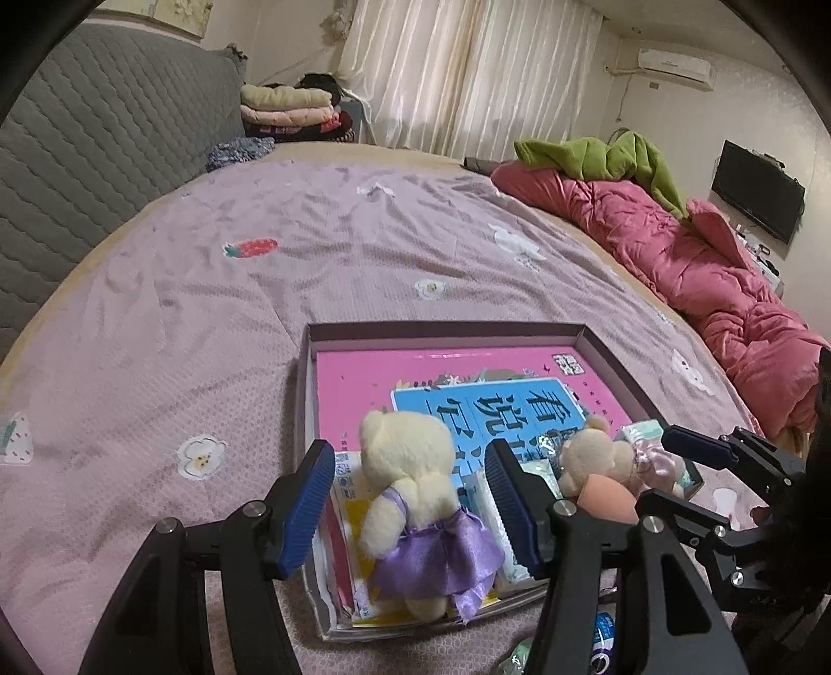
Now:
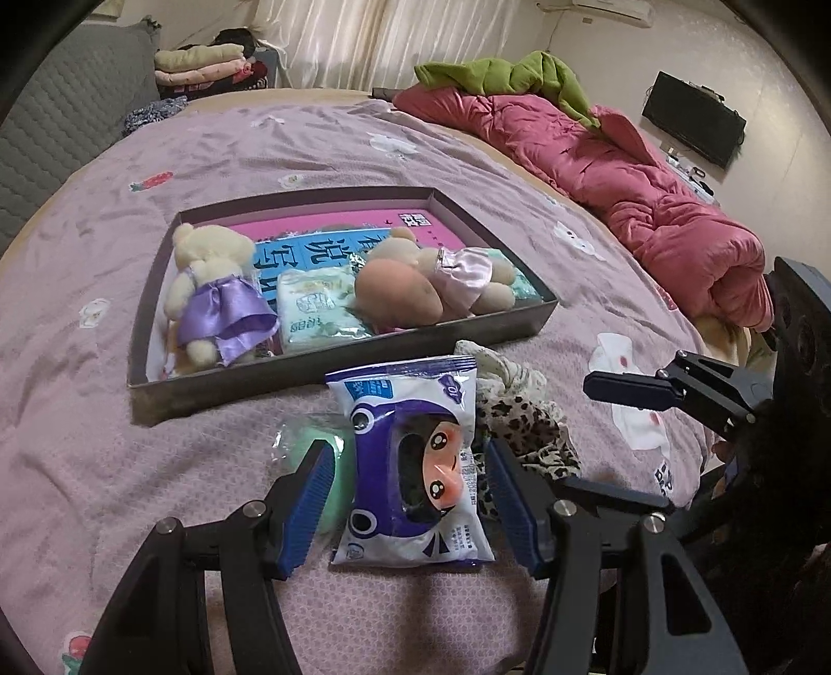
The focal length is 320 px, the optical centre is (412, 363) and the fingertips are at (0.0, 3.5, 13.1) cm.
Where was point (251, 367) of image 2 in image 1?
[485, 617]
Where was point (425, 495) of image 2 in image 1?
out of view
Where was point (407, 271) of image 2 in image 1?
[621, 492]
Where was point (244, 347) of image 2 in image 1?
[481, 598]
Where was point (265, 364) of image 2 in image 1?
[498, 611]
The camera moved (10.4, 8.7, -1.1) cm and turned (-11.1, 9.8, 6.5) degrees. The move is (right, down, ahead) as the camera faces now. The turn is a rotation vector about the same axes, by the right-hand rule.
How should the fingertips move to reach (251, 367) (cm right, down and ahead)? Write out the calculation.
In image 1: (485, 617)
Lens distortion: too large to triangulate
Depth by eye ≈ 14.6 cm
Right of the camera ≈ -8.1 cm
Down from the camera ≈ 0.2 cm
Offset = (right, down, depth) − fingertips = (-8.1, 0.2, 14.6) − (0.0, 3.5, 13.1) = (-8.1, -3.3, 1.5) cm
Between the fingers? no
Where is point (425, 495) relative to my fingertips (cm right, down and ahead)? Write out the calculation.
In image 1: out of view, so can't triangulate
Depth by eye ≈ 13.2 cm
Right of the camera ≈ 0.6 cm
Down from the camera ≈ 5.8 cm
Offset = (right, down, depth) − fingertips = (0.6, 5.8, 13.2) − (0.0, 3.5, 13.1) = (0.6, 2.3, 0.1) cm
Between the fingers? no
